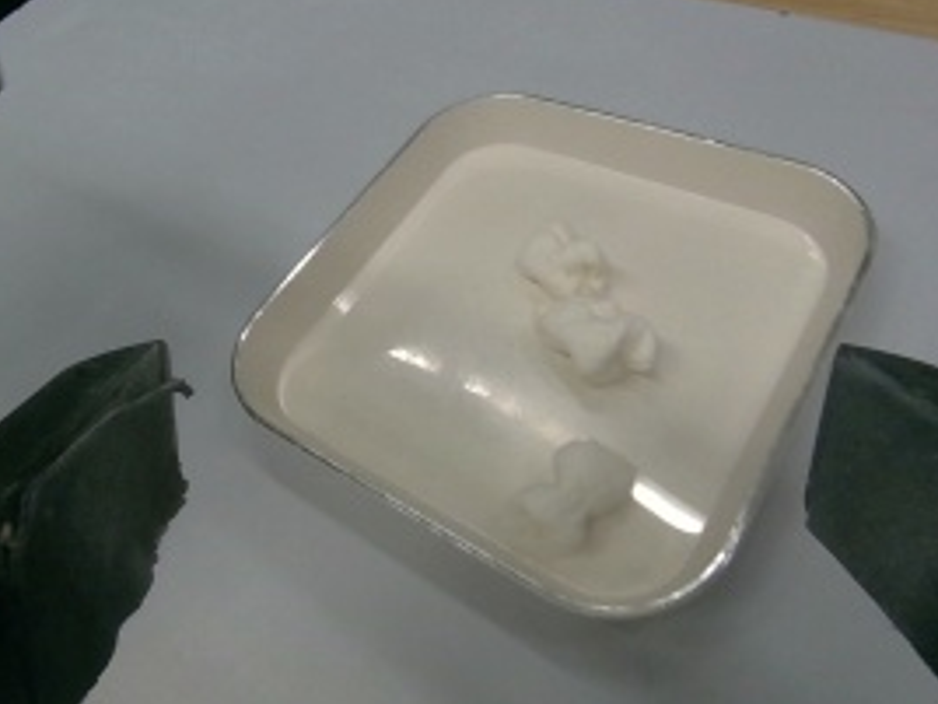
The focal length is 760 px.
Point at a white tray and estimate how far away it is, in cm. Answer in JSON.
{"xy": [397, 369], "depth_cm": 23.6}
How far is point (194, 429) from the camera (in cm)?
24.2
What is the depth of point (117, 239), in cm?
30.6
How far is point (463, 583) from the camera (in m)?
0.194
